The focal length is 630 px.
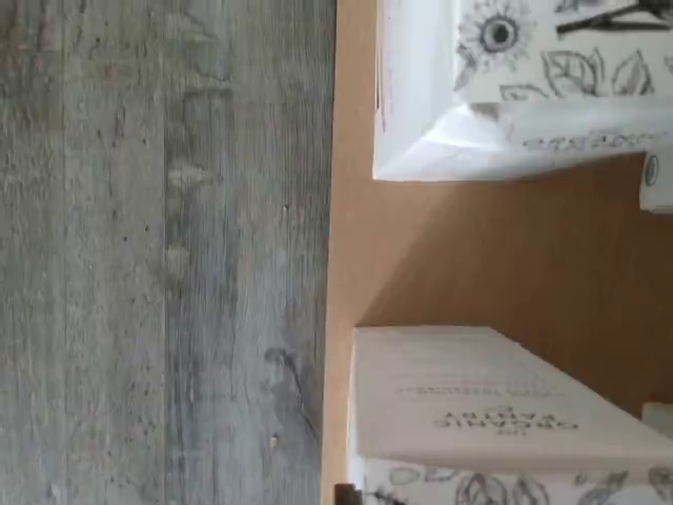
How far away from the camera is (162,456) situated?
36.9 centimetres

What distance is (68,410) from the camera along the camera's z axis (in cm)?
36.4

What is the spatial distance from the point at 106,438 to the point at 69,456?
0.076 ft

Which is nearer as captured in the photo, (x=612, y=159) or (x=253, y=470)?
(x=612, y=159)

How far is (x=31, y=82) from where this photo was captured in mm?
351

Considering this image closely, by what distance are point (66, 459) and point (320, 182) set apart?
215mm

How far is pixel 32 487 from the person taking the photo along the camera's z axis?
0.366m

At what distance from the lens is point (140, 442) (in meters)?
0.368

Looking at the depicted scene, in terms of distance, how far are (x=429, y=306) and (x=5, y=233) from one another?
0.239m

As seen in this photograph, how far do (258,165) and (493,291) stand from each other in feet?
0.499

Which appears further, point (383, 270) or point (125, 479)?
point (125, 479)

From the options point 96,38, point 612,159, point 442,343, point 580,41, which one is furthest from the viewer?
point 96,38

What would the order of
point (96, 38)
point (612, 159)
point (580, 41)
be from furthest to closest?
point (96, 38), point (612, 159), point (580, 41)

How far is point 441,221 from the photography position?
0.978ft

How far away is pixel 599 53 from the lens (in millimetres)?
111

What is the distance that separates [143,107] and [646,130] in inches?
11.51

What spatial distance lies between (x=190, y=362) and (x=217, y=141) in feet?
0.418

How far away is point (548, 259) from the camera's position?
300 millimetres

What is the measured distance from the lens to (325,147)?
36.5 cm

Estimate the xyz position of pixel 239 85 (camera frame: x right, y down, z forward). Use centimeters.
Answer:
(-6.0, -10.1, 35.9)

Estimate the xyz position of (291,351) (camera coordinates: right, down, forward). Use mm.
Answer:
(-32, 51, 371)

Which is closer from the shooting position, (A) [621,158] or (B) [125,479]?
(A) [621,158]

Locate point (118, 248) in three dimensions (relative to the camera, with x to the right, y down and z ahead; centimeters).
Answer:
(-12.9, -0.9, 36.0)
